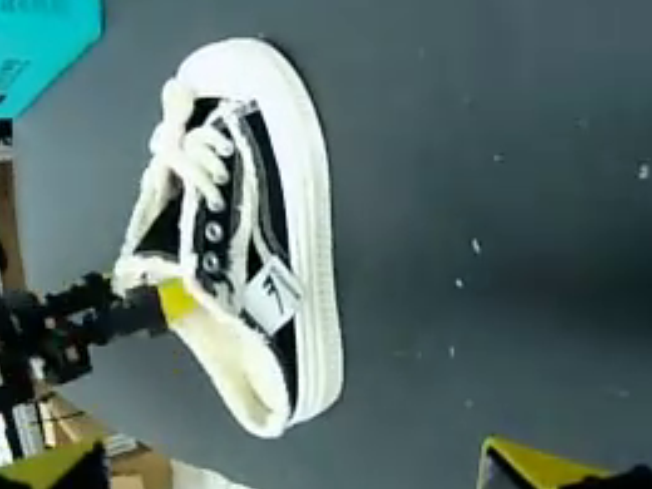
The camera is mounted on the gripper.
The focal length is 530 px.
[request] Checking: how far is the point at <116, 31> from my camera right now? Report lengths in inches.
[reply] 19.7 in
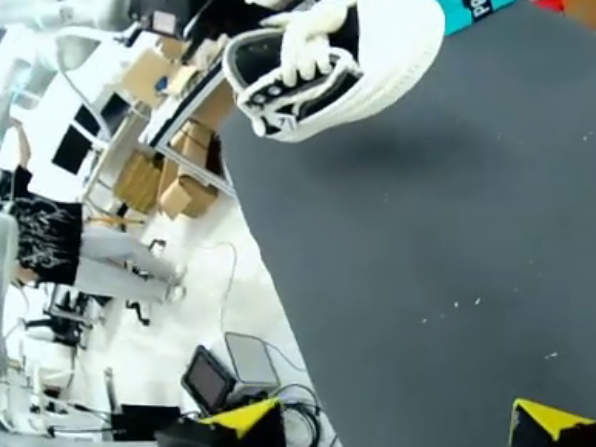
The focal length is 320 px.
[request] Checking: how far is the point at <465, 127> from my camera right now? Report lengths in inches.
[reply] 14.9 in
